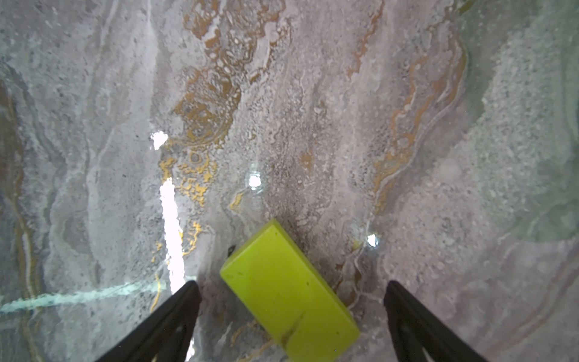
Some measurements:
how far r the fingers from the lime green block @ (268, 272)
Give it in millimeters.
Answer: 19
